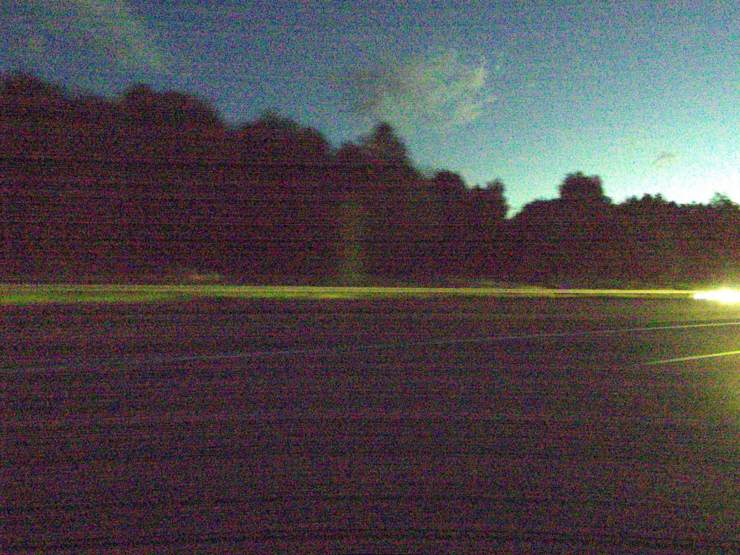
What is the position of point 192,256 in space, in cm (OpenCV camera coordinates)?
(-1921, -213, 5015)

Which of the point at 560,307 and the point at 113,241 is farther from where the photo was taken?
the point at 113,241

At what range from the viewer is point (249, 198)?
5171cm

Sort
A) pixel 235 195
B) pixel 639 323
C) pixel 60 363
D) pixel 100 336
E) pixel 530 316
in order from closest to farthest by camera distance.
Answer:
pixel 60 363
pixel 100 336
pixel 530 316
pixel 639 323
pixel 235 195

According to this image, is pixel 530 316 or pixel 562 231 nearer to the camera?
pixel 530 316

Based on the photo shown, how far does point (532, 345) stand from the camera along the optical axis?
10.2 metres

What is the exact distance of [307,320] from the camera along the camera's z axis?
10.4 meters

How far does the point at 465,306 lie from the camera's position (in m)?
12.6

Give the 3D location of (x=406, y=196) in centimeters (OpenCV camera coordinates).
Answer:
(450, -953, 5570)

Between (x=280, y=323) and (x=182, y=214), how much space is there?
144 feet

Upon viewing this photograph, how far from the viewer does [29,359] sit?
25.0 feet

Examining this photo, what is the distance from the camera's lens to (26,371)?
268 inches

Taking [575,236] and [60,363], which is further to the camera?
[575,236]

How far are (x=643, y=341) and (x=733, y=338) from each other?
2.98 metres

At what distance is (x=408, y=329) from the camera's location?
1157cm

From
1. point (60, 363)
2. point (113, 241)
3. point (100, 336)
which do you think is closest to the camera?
point (60, 363)

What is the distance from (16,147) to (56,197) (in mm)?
9305

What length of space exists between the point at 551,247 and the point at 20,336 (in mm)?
73957

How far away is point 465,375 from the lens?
6.89m

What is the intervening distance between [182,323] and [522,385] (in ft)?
21.3

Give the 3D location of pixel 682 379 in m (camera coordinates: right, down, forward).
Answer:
(4.89, 1.53, 6.93)

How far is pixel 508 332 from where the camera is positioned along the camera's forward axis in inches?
494

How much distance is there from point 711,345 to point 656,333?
2.18m
